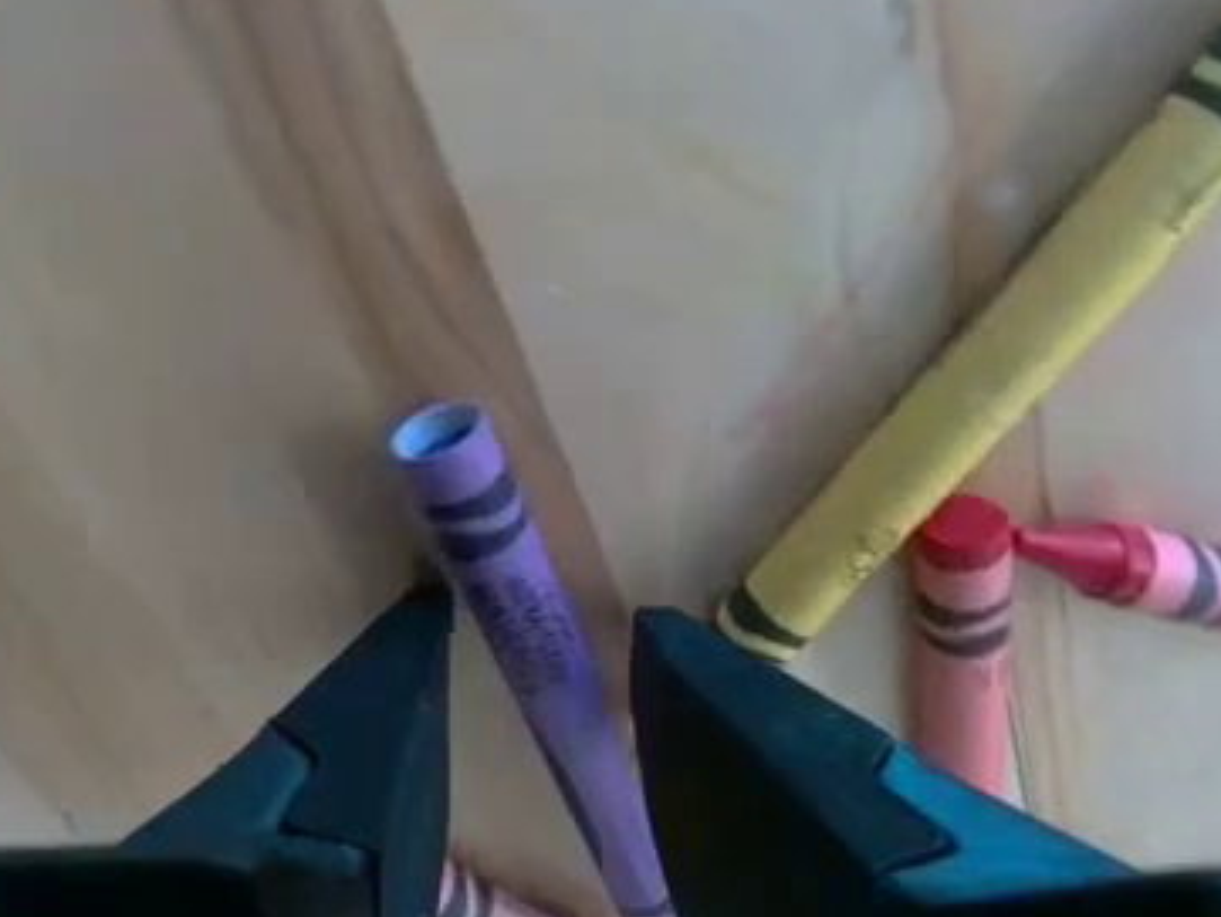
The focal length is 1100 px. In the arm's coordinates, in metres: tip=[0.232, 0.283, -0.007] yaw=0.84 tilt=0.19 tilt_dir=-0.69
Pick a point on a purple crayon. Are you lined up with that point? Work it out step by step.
Purple crayon: at (444, 441)
Where the gripper would land: (562, 647)
Offset right in the image ≈ -0.012 m
Offset up in the image ≈ 0.027 m
Image right, in the arm's axes = (cos(yaw), sin(yaw)) = (cos(0.84), sin(0.84)) = (0.667, 0.745)
Image up, in the arm's axes = (-sin(yaw), cos(yaw)) = (-0.745, 0.667)
Move = offset right × image right + offset up × image up = -0.012 × (0.667, 0.745) + 0.027 × (-0.745, 0.667) = (-0.028, 0.009) m
New position = tip + move = (0.232, 0.283) + (-0.028, 0.009) = (0.204, 0.292) m
Distance to move = √((-0.028)² + 0.009²) = 0.029 m
Lined up (within 0.02 m)? 0.029 ≥ 0.02, so no
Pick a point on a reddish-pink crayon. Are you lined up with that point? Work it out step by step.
Reddish-pink crayon: at (962, 543)
Where the gripper would land: (562, 647)
Offset right in the image ≈ 0.037 m
Offset up in the image ≈ 0.013 m
Image right, in the arm's axes = (cos(yaw), sin(yaw)) = (cos(0.84), sin(0.84)) = (0.667, 0.745)
Image up, in the arm's axes = (-sin(yaw), cos(yaw)) = (-0.745, 0.667)
Move = offset right × image right + offset up × image up = 0.037 × (0.667, 0.745) + 0.013 × (-0.745, 0.667) = (0.015, 0.036) m
New position = tip + move = (0.232, 0.283) + (0.015, 0.036) = (0.247, 0.319) m
Distance to move = √(0.015² + 0.036²) = 0.039 m
Lined up (within 0.02 m)? 0.039 ≥ 0.02, so no
